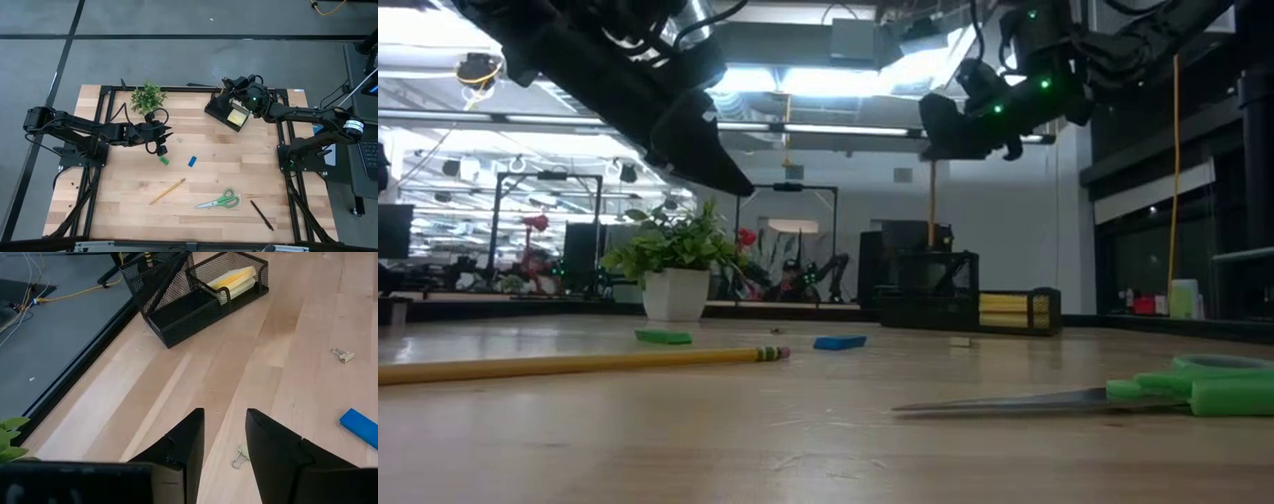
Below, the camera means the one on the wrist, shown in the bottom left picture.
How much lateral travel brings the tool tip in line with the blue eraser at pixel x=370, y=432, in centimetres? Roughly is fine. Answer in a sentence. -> Compared with the fingertips, the blue eraser at pixel x=370, y=432 sits off to the side by 15 centimetres to the right.
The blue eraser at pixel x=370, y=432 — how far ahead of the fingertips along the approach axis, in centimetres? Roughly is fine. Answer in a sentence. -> In the gripper's forward direction, the gap from the tips to the blue eraser at pixel x=370, y=432 measures 9 centimetres.
